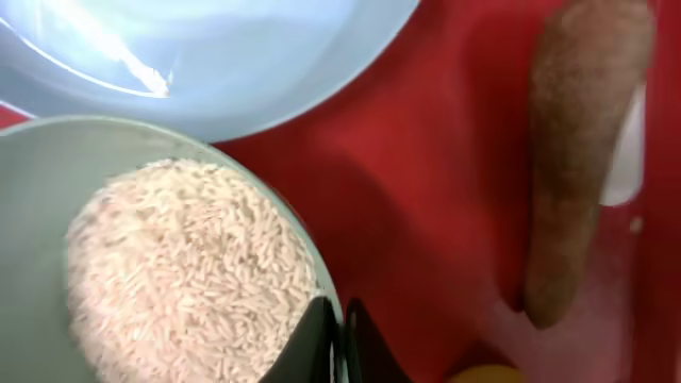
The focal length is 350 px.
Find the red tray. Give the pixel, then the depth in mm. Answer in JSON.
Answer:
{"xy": [426, 192], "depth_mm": 142}

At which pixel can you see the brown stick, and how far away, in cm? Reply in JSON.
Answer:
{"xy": [580, 149], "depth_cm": 11.4}

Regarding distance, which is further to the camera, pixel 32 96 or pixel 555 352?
pixel 555 352

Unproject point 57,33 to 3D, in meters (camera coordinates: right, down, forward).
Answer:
(-0.094, -0.053, 0.113)

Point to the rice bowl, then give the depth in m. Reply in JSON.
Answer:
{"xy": [53, 171], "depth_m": 0.110}

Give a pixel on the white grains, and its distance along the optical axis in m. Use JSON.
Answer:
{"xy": [180, 277], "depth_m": 0.121}

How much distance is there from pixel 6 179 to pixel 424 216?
144 mm

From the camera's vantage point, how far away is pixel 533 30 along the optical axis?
134mm

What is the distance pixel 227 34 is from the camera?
11.7 cm

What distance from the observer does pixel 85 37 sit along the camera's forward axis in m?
0.114

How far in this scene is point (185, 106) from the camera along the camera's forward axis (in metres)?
0.119

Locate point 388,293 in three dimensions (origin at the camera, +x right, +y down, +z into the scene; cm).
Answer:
(2.0, 4.3, 14.7)

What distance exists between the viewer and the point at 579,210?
0.403 feet

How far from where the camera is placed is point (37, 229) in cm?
11.6

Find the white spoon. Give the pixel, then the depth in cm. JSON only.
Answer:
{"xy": [629, 149], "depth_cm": 14.1}

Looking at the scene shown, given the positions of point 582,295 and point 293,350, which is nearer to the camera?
point 293,350

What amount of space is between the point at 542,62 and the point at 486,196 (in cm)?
5.4

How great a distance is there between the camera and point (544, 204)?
5.03 inches

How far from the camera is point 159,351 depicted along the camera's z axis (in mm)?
125

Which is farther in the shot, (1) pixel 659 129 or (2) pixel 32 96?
(1) pixel 659 129

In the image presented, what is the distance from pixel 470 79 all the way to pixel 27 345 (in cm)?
18.9
